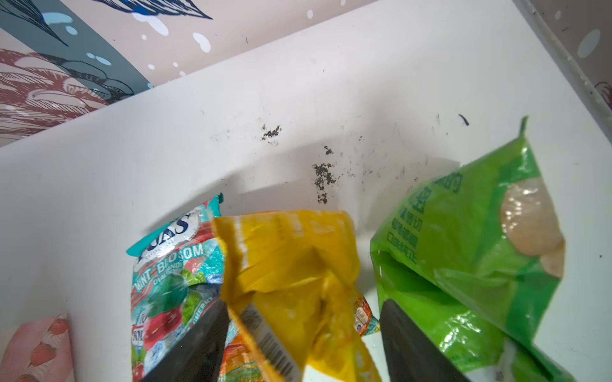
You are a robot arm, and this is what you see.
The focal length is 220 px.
### To aim at the fruit-candy packet near (468, 245), where should the TCP go, across and up or down? Measure in centimeters.
Move the gripper 8.0 centimeters to the right and 1.7 centimeters up.

### How far is it, along the gripper's heading, from the fingertips to the fruit-candy packet near (468, 245)? Measure in centimeters.
1.9 centimeters along the approach axis.

